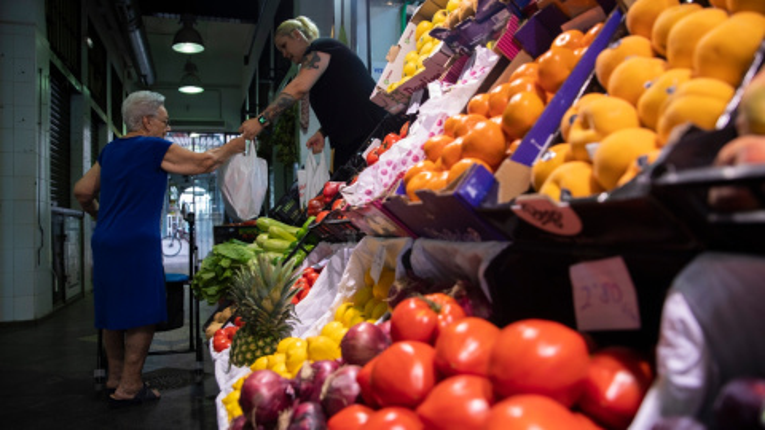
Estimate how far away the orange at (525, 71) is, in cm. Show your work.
Edges: (511, 74), (538, 69)
Real size ≈ 7.8 cm
Size in the image = sqrt((538 - 511)^2 + (74 - 69)^2) = 27 px
Focal length ≈ 560 px
Distance = focal length * real size / size in the image = 560 * 7.8 / 27 = 161.8 cm
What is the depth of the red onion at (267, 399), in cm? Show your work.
Edges: (267, 369), (267, 429)
Real size ≈ 14.1 cm
Size in the image = 429 - 369 = 60 px
Distance = focal length * real size / size in the image = 560 * 14.1 / 60 = 131.6 cm
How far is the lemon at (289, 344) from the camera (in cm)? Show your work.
Edges: (275, 352), (300, 338)
Real size ≈ 11.0 cm
Size in the image = sqrt((300 - 275)^2 + (352 - 338)^2) = 29 px
Distance = focal length * real size / size in the image = 560 * 11.0 / 29 = 212.4 cm
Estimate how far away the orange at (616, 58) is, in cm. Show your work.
Edges: (595, 76), (650, 40)
Real size ≈ 13.6 cm
Size in the image = sqrt((650 - 595)^2 + (76 - 40)^2) = 66 px
Distance = focal length * real size / size in the image = 560 * 13.6 / 66 = 115.4 cm
